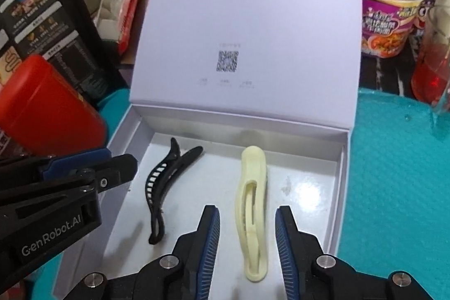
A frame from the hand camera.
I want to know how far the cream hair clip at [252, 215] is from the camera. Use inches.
Approx. 7.8 in.
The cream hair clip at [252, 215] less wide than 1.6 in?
Yes.
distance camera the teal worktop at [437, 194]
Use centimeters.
Approx. 19.0 cm.
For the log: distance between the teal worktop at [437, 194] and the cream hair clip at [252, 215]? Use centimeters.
Approx. 17.9 cm.
